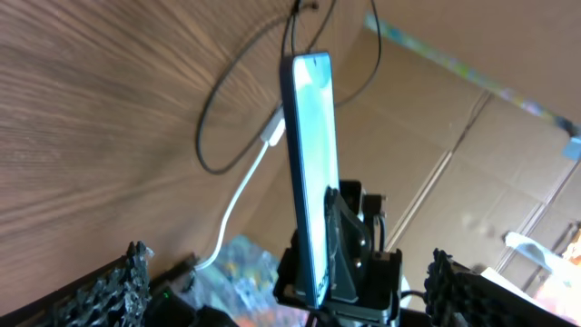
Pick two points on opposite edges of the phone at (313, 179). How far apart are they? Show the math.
Physical size ≈ 15.8 cm
Edge pixels: (304, 54), (322, 301)
Size in the image = √((322 − 304)² + (301 − 54)²) = 248 px
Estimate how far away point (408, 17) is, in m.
0.80
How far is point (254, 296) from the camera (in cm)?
105.6
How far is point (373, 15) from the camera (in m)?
0.92
